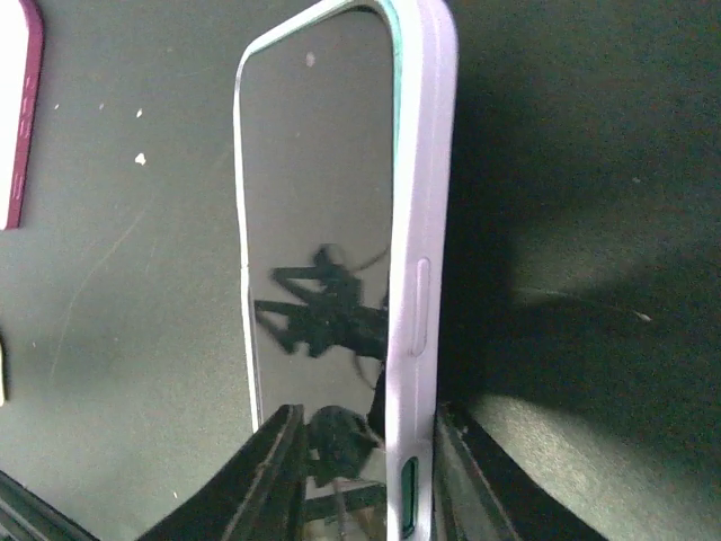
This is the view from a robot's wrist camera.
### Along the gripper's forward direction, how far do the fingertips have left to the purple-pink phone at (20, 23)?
16.4 cm

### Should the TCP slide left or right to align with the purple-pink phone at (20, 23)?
left

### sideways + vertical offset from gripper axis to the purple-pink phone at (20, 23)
16.5 cm to the left and 8.7 cm up

